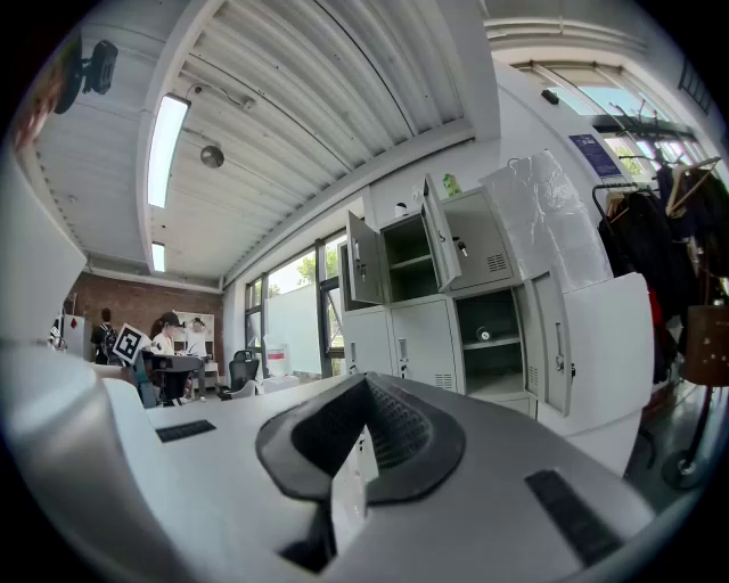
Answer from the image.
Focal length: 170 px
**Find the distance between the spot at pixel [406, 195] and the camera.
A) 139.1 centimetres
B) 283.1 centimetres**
A

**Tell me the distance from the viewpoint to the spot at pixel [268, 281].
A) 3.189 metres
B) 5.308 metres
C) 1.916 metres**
A

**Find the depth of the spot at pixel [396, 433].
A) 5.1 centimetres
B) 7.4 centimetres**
B

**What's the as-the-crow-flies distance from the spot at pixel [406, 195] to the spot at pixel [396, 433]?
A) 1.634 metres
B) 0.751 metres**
A

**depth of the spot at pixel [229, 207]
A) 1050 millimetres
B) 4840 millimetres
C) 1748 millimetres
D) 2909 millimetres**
C

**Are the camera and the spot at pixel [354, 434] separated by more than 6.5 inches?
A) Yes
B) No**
B

